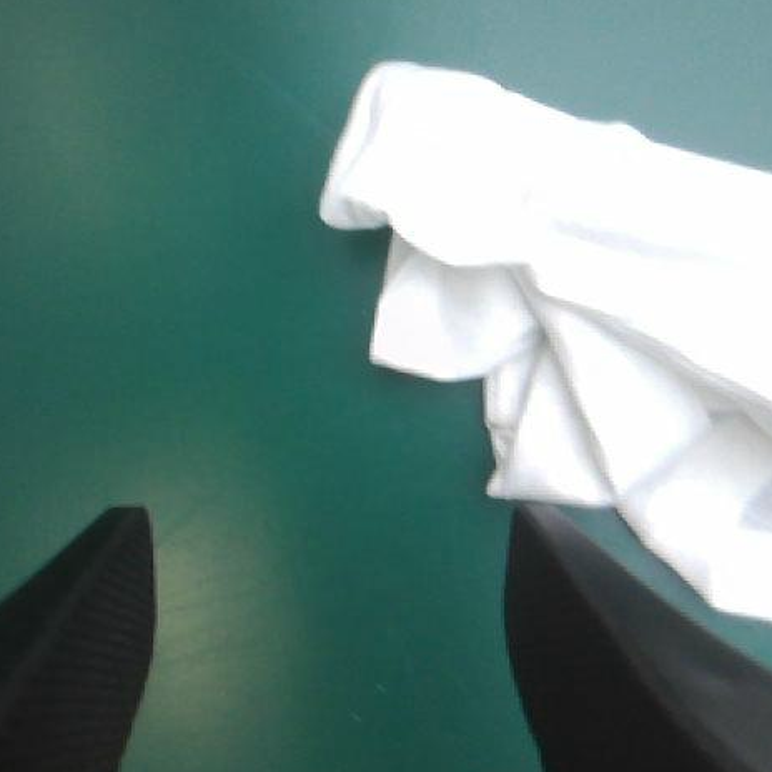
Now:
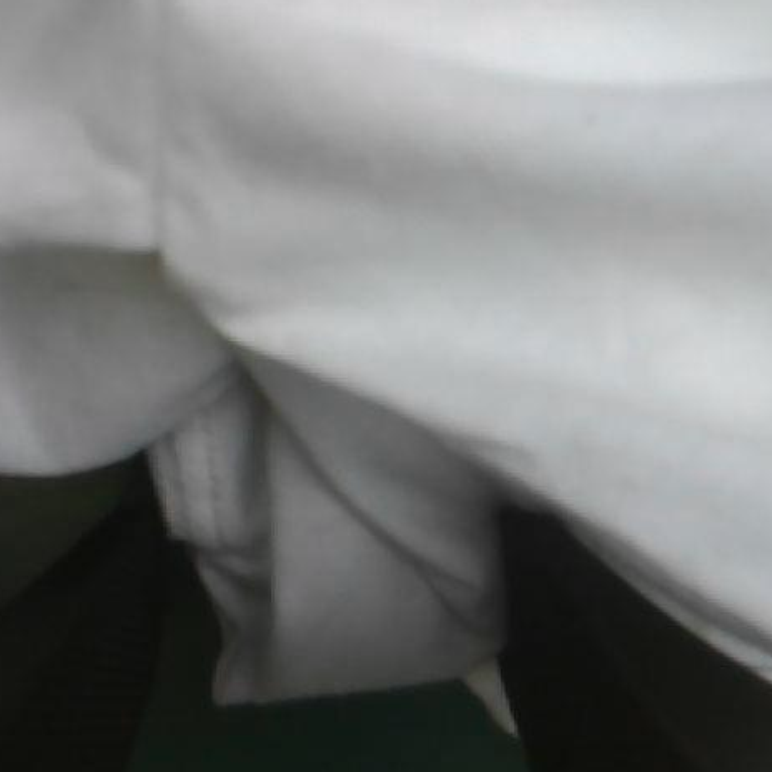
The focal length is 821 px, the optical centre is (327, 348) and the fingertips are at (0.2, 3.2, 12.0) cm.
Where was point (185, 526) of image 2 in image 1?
[494, 413]
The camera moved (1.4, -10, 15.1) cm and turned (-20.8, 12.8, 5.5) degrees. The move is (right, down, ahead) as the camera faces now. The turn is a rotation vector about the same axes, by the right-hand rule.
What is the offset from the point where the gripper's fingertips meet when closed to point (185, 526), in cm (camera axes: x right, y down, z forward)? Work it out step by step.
In image 1: (494, 413)
Lens distortion: small
Corrected for the turn = (494, 413) rotated by (20.8, -12.8, -5.5) degrees = (300, 101)
Shift in y = 101 − 526 = -425 px
Pixels from centre = 101 − 348 = -247 px
Depth = (focal length × move down − pixels from centre × move ahead) / shift = (821 × (-10) − (-247) × 15.1) / (-425) = (-8210 − (-3729.7)) / (-425) = -4480.3 / (-425) = 10.5 cm
Right of the camera = (x − centre x) × depth / focal length = (185 − 327) × 10.5 / 821 = -1.8 cm
Down from the camera = (y − centre y) × depth / focal length = (526 − 348) × 10.5 / 821 = 2.3 cm
Offset = (right, down, depth) − fingertips = (-1.8, 2.3, 10.5) − (0.2, 3.2, 12.0) = (-2.0, -0.9, -1.5) cm
Between the fingers? maybe
